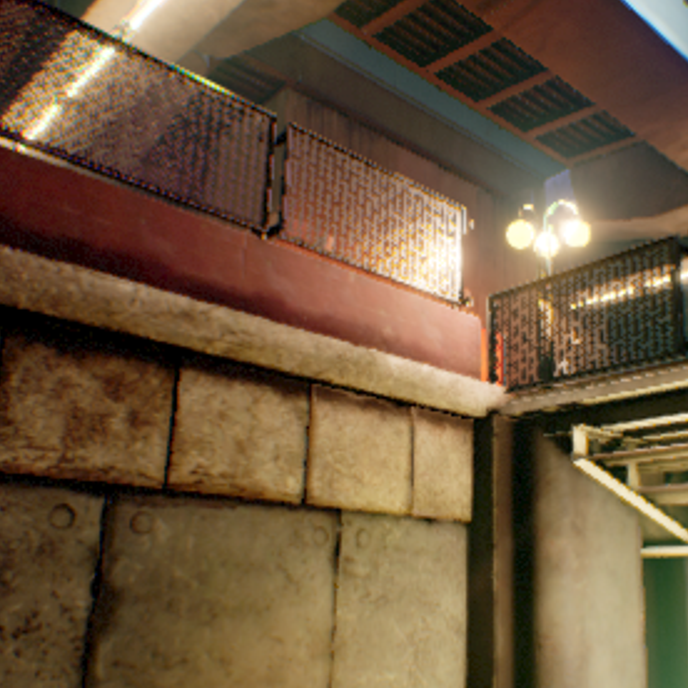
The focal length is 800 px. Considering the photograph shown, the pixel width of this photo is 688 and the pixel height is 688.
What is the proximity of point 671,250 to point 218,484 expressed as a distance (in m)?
4.50

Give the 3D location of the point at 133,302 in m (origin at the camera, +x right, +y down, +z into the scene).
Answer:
(-1.46, -0.27, 6.03)

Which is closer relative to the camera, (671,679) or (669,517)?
(669,517)

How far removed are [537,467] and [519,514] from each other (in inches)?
20.2

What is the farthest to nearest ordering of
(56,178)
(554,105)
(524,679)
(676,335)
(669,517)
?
(554,105) → (669,517) → (524,679) → (676,335) → (56,178)

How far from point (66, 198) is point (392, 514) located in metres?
3.73

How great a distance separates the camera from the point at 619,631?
25.3 feet

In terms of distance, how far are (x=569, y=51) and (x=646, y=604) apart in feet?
33.9

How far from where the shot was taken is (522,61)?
58.4ft

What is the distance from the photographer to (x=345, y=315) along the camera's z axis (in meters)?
7.69

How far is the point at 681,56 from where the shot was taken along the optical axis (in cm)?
1444

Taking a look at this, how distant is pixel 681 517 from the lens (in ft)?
26.7

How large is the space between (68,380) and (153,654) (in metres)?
2.00

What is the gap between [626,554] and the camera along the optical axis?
8.05 metres

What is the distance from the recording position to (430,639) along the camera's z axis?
23.8 feet

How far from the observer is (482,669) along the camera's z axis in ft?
24.1

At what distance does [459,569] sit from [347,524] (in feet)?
4.81

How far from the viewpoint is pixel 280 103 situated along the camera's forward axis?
1880 centimetres

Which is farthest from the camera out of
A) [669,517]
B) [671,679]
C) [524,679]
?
[671,679]

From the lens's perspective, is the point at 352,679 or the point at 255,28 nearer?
the point at 352,679

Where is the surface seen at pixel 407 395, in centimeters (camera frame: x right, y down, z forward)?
(63, 50, 745)

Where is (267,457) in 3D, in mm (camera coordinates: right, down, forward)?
(-580, 944, 6602)

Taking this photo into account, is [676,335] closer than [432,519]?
Yes
